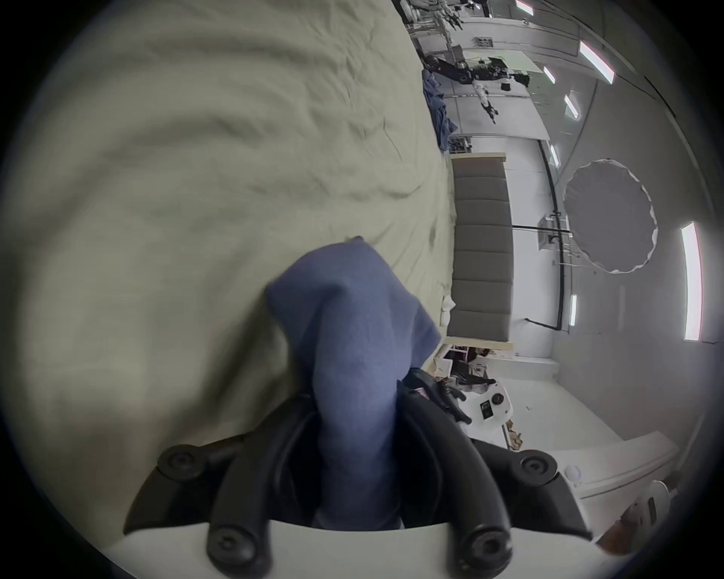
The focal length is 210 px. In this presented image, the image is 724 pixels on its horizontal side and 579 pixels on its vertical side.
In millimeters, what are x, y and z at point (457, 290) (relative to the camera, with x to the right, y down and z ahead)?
(520, 2, 1088)

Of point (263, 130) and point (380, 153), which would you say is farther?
point (380, 153)

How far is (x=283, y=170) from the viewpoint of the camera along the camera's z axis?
0.082m

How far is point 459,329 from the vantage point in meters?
1.075

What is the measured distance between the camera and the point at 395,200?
213 mm

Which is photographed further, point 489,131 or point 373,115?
point 489,131

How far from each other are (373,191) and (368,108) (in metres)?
0.077

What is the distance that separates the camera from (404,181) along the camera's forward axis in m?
0.237

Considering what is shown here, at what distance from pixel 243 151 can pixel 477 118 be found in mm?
3363

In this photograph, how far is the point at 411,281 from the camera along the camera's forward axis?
0.983ft

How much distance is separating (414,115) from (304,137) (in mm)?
329

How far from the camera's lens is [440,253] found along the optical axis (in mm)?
586

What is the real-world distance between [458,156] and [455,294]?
894mm

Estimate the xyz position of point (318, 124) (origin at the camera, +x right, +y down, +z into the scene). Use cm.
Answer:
(-2.4, -9.2, 9.5)

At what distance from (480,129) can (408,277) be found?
302.4cm

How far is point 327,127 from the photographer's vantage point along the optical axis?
0.101 m

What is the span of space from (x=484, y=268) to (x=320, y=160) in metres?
1.152

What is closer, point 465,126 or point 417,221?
point 417,221

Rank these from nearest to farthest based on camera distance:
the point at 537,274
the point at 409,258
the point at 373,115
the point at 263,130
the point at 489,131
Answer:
1. the point at 263,130
2. the point at 373,115
3. the point at 409,258
4. the point at 489,131
5. the point at 537,274

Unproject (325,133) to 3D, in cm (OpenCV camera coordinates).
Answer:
(-2.1, -9.1, 10.2)

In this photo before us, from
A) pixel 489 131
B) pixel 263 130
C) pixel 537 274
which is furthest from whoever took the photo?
pixel 537 274

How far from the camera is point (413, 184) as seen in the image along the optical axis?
0.276 metres

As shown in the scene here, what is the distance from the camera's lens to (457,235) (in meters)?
1.099
